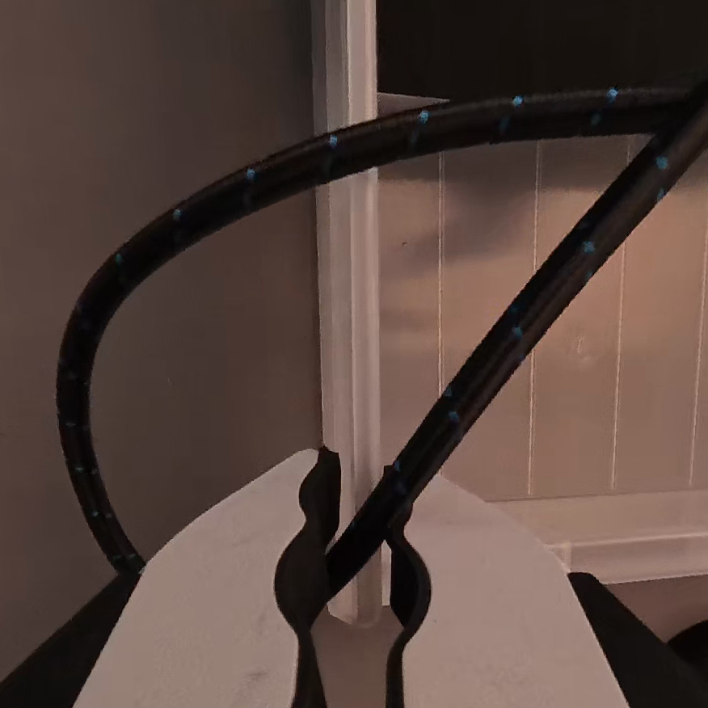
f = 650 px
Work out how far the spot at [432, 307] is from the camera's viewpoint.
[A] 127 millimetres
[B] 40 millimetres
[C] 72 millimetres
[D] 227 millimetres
D
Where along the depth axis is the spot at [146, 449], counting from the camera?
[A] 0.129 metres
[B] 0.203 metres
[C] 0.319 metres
B
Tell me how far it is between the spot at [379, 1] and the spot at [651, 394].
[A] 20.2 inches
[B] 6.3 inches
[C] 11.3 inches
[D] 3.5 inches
B
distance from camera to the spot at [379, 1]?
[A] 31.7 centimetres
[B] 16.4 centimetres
B
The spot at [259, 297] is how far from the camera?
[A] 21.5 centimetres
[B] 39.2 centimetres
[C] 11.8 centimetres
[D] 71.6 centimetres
A
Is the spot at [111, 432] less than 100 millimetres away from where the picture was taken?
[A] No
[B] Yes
A
